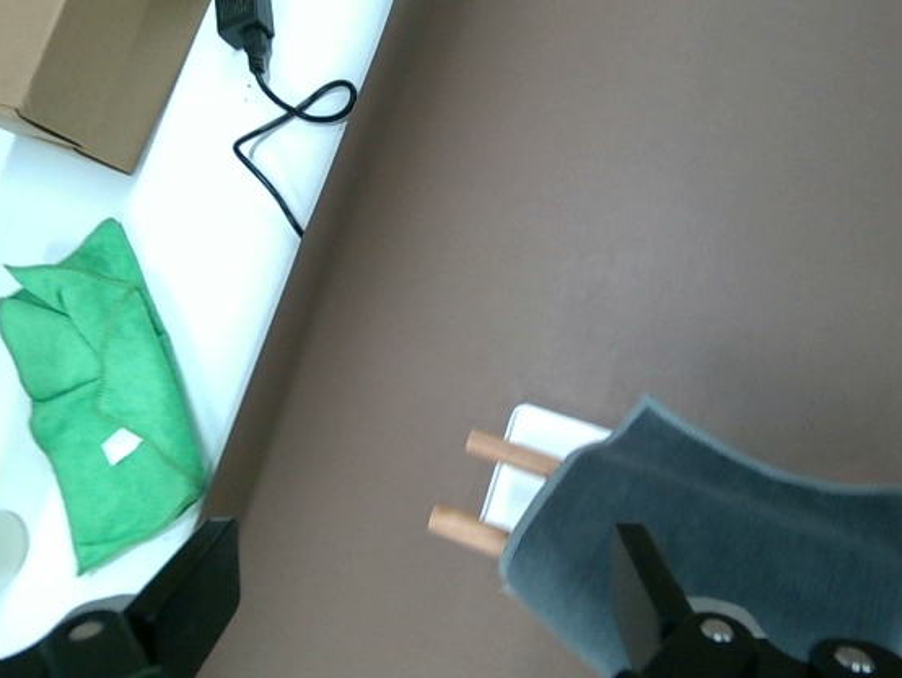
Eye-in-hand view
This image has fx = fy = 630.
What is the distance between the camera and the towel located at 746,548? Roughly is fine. About 31 cm
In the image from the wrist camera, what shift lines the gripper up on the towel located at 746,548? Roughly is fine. 15 cm to the right, 8 cm down
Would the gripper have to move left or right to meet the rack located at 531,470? Right
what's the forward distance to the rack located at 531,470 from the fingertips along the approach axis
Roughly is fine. About 19 cm
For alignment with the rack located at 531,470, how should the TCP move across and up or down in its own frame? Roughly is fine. 5 cm to the right, 5 cm down
